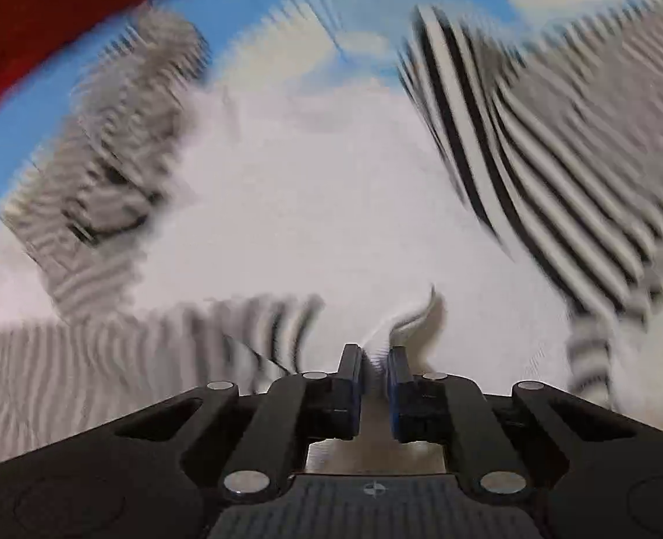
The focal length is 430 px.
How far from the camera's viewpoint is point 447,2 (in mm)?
326

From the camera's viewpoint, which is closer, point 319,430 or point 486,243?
point 319,430

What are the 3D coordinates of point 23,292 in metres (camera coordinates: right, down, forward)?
(-0.259, 0.021, 0.295)

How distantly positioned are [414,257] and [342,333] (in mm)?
54

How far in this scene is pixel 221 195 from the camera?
272mm

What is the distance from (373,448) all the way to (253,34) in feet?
1.31

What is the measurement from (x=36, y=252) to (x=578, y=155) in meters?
0.40

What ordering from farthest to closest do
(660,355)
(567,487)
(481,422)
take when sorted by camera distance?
(660,355) → (481,422) → (567,487)

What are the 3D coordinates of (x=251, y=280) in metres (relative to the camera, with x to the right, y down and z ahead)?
(-0.043, 0.006, 0.231)

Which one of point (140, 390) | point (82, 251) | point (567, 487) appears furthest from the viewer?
point (82, 251)

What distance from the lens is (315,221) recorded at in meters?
0.24

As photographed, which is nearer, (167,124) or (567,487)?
(567,487)

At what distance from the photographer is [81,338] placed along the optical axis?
24.0 cm

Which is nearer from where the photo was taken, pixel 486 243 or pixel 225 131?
pixel 486 243

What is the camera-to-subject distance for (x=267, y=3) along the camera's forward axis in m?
0.42

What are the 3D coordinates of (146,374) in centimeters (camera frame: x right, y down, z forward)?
(-9.3, 5.3, 19.9)

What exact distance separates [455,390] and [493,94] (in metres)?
0.18

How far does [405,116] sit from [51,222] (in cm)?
30.4

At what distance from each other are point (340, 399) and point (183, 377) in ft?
0.40

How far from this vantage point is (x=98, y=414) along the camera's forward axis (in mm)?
199

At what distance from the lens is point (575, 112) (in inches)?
8.22

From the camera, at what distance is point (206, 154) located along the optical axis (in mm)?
298

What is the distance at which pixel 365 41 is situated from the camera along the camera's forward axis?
0.33 meters
